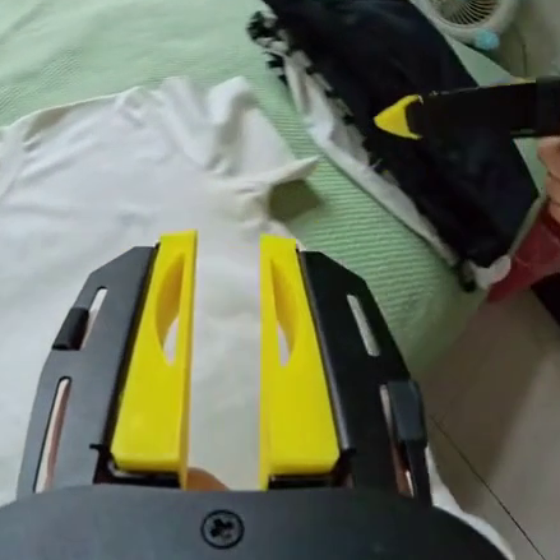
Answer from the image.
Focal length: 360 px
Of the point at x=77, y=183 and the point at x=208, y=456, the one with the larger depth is the point at x=77, y=183.
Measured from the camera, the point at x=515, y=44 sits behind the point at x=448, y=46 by 29.0 cm.
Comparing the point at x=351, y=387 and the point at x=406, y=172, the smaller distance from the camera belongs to the point at x=351, y=387.
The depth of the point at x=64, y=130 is 29.7 cm.
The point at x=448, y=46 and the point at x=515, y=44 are 55.5 cm apart.
